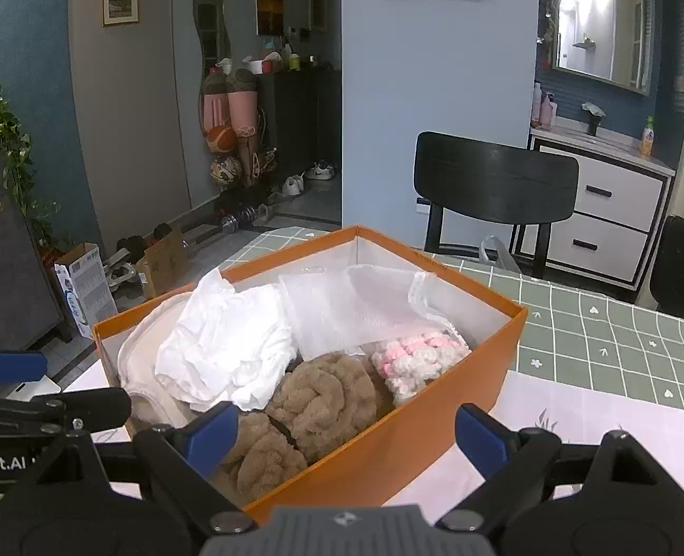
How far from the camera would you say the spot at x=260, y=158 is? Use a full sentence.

The spot at x=260, y=158 is at a depth of 276.2cm.

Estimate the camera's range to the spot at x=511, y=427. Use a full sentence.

The spot at x=511, y=427 sits 32.9cm from the camera.

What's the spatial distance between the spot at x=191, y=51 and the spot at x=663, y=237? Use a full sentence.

The estimated distance from the spot at x=663, y=237 to the spot at x=191, y=51 is 272.2cm.

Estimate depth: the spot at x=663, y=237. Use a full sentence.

The z-distance from the camera to the spot at x=663, y=237 is 53.5cm.

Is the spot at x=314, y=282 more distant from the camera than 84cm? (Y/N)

N

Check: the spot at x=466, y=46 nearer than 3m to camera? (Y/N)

Y

